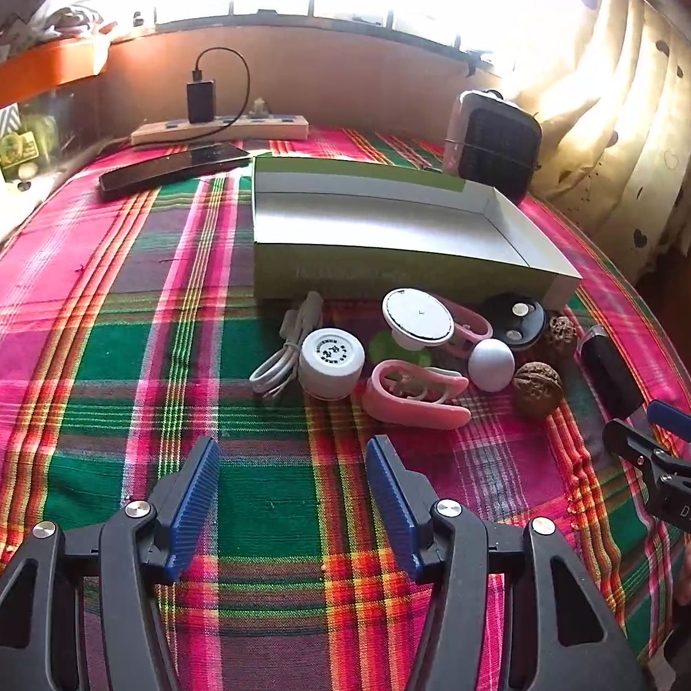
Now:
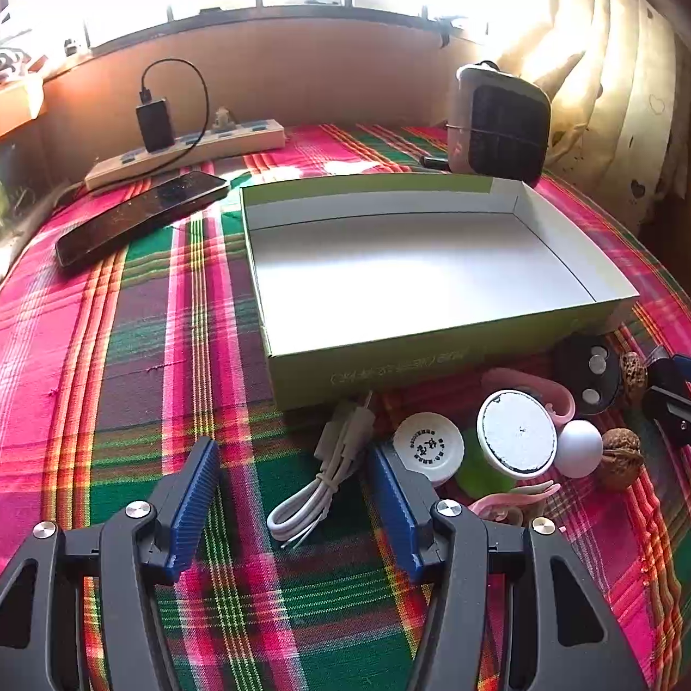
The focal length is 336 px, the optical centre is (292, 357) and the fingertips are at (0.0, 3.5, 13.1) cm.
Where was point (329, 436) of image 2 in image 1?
[290, 316]
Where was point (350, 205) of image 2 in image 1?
[343, 185]
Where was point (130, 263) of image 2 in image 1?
[161, 197]
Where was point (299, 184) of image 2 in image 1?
[303, 160]
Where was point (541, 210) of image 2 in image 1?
[507, 211]
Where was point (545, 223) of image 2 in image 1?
[509, 223]
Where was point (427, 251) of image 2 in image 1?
[400, 225]
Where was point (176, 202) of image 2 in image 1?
[206, 161]
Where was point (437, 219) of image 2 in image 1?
[414, 206]
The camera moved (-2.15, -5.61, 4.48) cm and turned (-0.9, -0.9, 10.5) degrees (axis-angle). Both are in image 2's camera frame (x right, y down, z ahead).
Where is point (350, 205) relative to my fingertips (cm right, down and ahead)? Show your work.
Same point in image 1: (343, 185)
Lens distortion: too large to triangulate
Depth by eye ≈ 21.7 cm
Right of the camera ≈ 4.1 cm
Down from the camera ≈ -10.7 cm
From the fingertips = (right, down, depth) - fingertips = (4.1, -10.7, 21.7) - (0.0, 3.5, 13.1) = (4.1, -14.2, 8.6) cm
Between the fingers? no
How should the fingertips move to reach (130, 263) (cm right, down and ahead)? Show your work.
Same point in image 1: (161, 197)
Lens distortion: too large to triangulate
Depth by eye ≈ 21.4 cm
Right of the camera ≈ -11.6 cm
Down from the camera ≈ -6.8 cm
From the fingertips = (right, down, depth) - fingertips = (-11.6, -6.8, 21.4) - (0.0, 3.5, 13.1) = (-11.6, -10.3, 8.3) cm
Between the fingers? no
